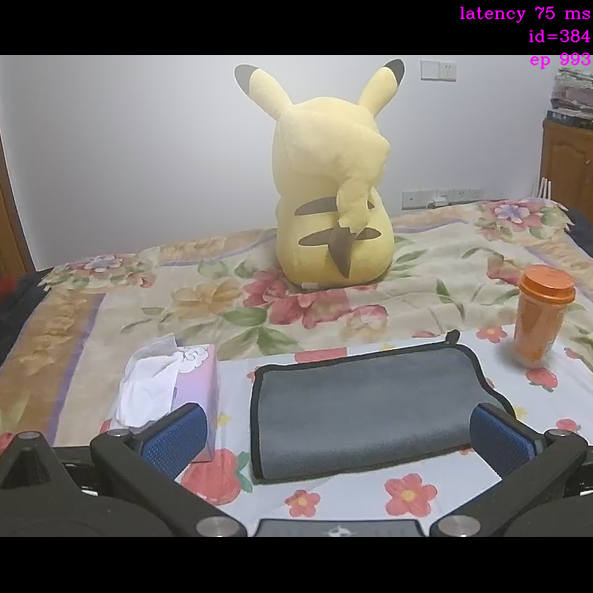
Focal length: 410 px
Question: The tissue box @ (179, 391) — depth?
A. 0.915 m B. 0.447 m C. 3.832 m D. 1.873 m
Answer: B.

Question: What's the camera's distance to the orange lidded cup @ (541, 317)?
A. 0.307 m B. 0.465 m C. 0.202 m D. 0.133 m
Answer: B.

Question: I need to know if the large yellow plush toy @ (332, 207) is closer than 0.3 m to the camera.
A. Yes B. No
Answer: B.

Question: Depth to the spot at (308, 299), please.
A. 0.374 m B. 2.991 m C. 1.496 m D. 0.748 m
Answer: D.

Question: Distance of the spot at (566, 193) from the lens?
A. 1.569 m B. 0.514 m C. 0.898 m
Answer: A.

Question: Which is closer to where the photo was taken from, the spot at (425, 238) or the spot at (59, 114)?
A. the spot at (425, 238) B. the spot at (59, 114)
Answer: A.

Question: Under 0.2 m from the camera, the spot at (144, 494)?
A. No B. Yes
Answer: B.

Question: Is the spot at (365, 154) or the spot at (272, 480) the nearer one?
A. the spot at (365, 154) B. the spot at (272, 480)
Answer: B.

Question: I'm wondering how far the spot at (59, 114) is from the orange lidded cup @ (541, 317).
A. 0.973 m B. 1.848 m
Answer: B.

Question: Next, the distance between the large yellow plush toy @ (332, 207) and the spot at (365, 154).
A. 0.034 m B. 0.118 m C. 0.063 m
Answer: B.

